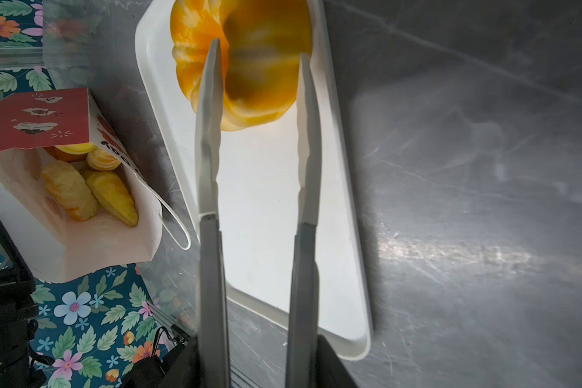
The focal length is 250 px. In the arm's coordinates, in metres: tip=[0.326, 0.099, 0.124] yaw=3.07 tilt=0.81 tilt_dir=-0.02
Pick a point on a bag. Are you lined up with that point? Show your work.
Bag: at (13, 207)
Where the gripper would land, going straight down: (376, 228)
Error right in the image ≈ -0.352 m
Error up in the image ≈ -0.056 m (measured in the arm's xy plane; from this camera angle, the point appears above the landing spot)
Image right, in the arm's axes = (cos(yaw), sin(yaw)) = (cos(3.07), sin(3.07)) = (-0.997, 0.072)
Image up, in the arm's axes = (-sin(yaw), cos(yaw)) = (-0.072, -0.997)
Move = error right · image right + error up · image up = -0.352 · (-0.997, 0.072) + (-0.056) · (-0.072, -0.997) = (0.355, 0.030) m
New position = tip + move = (0.326, 0.099) + (0.355, 0.030) = (0.681, 0.129) m
Length of the move = √(0.355² + 0.030²) = 0.356 m
Lined up (within 0.02 m)? 0.356 ≥ 0.02, so no
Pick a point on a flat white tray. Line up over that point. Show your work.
Flat white tray: at (262, 221)
Where the gripper would land, going straight down: (376, 228)
Error right in the image ≈ -0.097 m
Error up in the image ≈ -0.036 m (measured in the arm's xy plane; from this camera angle, the point appears above the landing spot)
Image right, in the arm's axes = (cos(yaw), sin(yaw)) = (cos(3.07), sin(3.07)) = (-0.997, 0.072)
Image up, in the arm's axes = (-sin(yaw), cos(yaw)) = (-0.072, -0.997)
Move = error right · image right + error up · image up = -0.097 · (-0.997, 0.072) + (-0.036) · (-0.072, -0.997) = (0.099, 0.029) m
New position = tip + move = (0.326, 0.099) + (0.099, 0.029) = (0.425, 0.128) m
Length of the move = √(0.099² + 0.029²) = 0.103 m
Lined up to begin with (within 0.02 m)? 0.103 ≥ 0.02, so no
